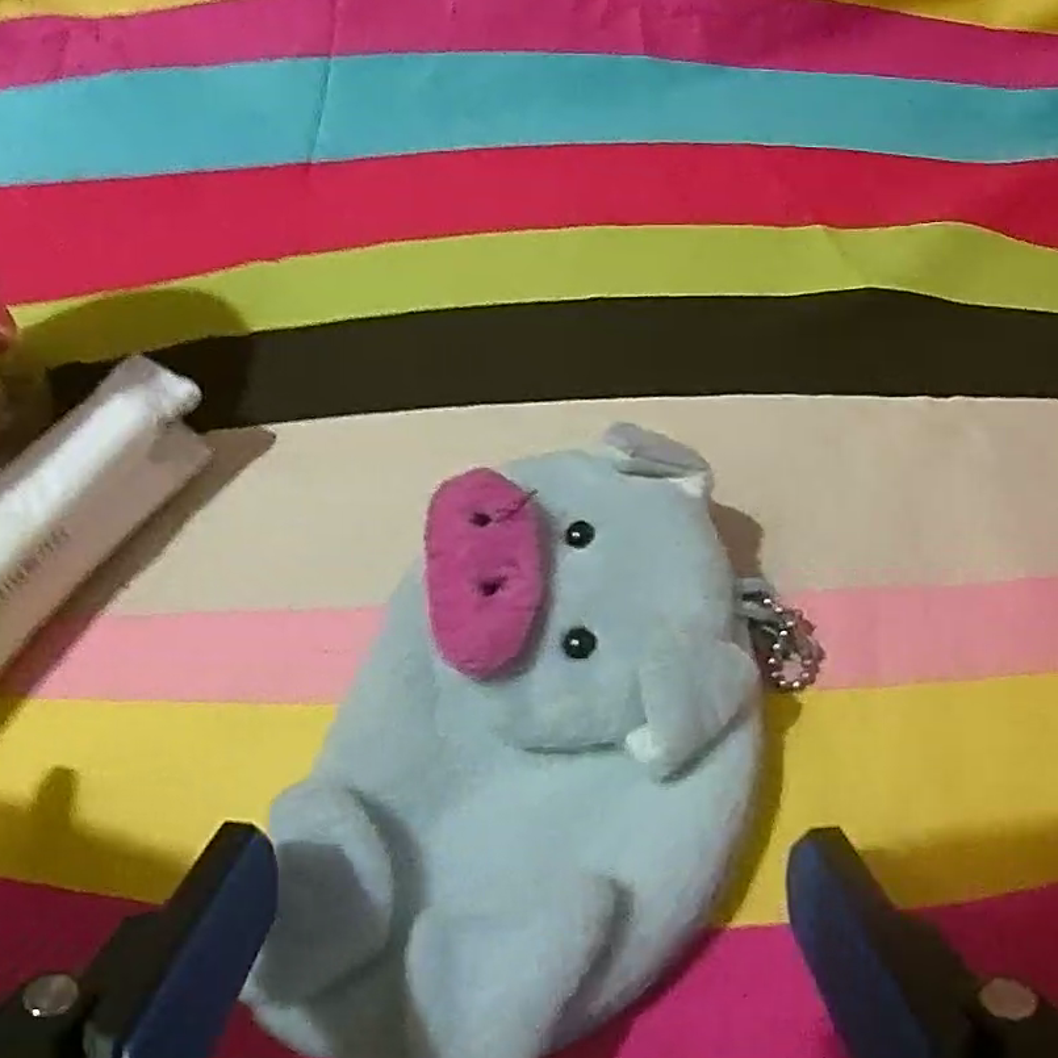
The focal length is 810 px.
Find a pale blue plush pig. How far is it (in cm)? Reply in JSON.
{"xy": [522, 782], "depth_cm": 13.0}
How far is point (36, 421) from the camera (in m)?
0.208
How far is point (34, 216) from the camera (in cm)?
27.1
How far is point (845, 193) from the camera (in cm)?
24.8
